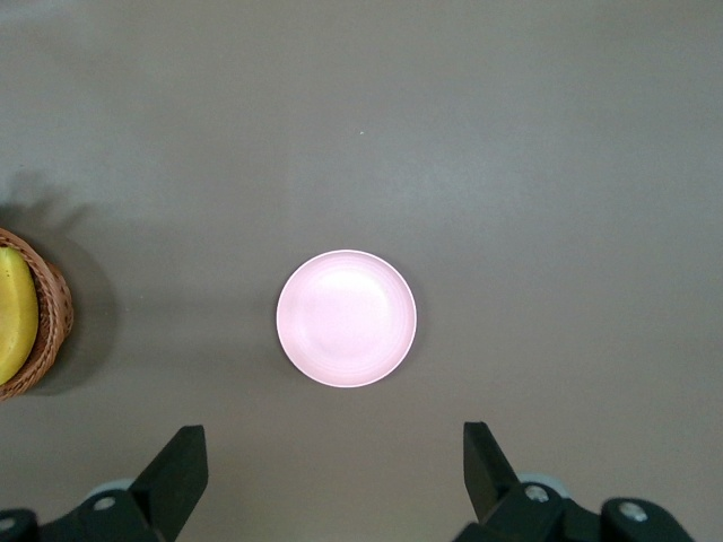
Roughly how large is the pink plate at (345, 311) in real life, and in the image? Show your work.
Real span ≈ 19.8 cm
Opposite edges: (277, 318), (416, 318)
Apparent span = 416 − 277 = 139 px
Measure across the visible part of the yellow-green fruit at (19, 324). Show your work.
Real span ≈ 16.0 cm
Opposite edges: (19, 253), (19, 369)
Apparent span = 369 − 253 = 116 px
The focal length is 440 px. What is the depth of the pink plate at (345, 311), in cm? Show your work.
Distance from the camera = focal length × real span ÷ apparent span = 440 × 19.8 ÷ 139 = 62.7 cm
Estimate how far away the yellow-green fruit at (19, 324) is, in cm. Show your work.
Distance from the camera = focal length × real span ÷ apparent span = 440 × 16.0 ÷ 116 = 60.7 cm
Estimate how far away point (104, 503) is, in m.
0.103
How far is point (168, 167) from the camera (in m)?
0.618
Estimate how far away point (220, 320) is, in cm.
64.0
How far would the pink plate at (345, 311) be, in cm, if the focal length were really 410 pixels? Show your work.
Distance from the camera = focal length × real span ÷ apparent span = 410 × 19.8 ÷ 139 = 58.4 cm
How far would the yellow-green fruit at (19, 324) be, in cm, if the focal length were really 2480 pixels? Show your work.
Distance from the camera = focal length × real span ÷ apparent span = 2480 × 16.0 ÷ 116 = 342.1 cm
